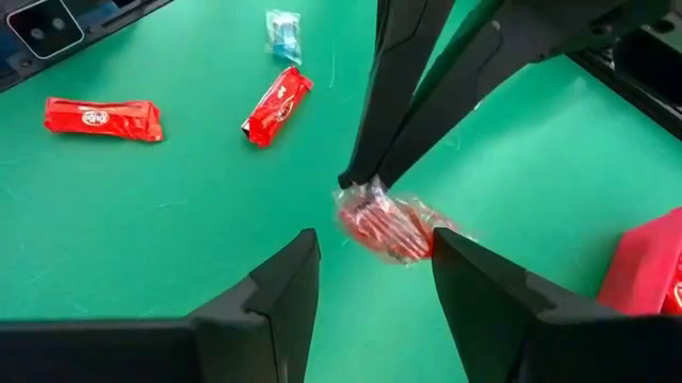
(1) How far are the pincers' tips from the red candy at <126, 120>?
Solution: 26.4 centimeters.
